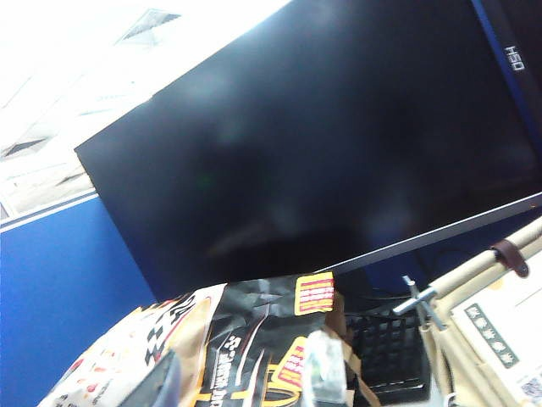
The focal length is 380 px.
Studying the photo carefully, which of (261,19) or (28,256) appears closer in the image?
(261,19)

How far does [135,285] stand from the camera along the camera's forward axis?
37.22 inches

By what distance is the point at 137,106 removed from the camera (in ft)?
2.012

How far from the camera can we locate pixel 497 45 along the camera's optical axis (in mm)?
416

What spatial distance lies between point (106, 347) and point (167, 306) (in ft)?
0.272

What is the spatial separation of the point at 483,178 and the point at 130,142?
1.721ft

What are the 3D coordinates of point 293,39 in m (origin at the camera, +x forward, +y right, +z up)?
(0.501, 0.023, 0.211)

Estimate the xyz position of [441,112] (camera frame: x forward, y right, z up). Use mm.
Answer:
(465, 199, 108)

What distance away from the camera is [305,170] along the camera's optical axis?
1.798 feet

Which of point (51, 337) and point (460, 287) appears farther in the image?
point (51, 337)

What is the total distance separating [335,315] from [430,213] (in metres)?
0.186

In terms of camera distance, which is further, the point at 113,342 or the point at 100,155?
the point at 100,155

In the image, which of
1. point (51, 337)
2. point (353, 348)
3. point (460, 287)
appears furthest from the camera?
point (51, 337)

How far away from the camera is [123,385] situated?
0.409 metres

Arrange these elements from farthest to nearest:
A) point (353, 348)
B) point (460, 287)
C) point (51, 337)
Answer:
point (51, 337), point (353, 348), point (460, 287)

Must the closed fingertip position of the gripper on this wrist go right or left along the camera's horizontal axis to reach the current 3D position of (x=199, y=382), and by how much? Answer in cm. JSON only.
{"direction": "left", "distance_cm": 7.4}

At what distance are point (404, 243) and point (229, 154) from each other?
0.927 feet

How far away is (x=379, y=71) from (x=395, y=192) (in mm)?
156

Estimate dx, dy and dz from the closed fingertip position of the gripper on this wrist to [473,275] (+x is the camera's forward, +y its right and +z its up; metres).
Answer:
(0.279, 0.200, -0.033)

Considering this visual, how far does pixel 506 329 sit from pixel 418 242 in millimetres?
185

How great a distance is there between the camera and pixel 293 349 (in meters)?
0.410

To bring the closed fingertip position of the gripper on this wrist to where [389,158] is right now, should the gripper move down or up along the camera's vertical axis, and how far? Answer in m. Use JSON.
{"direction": "up", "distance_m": 0.094}

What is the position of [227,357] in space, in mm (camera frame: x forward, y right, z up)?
(430, -54, -173)

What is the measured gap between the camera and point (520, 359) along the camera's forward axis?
34.1 centimetres

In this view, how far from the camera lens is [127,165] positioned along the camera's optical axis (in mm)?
653

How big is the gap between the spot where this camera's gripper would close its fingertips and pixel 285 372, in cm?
32.6

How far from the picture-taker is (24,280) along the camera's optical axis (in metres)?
0.750
